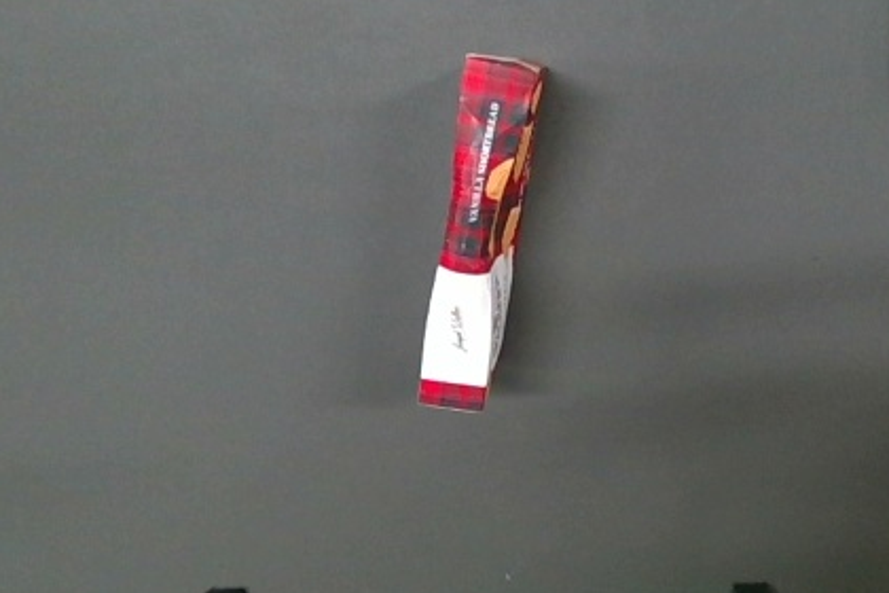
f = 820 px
How long would the red cookie box be if I held it up to a ruler? Report lengths in meters. Return JSON. Answer: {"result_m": 0.221}
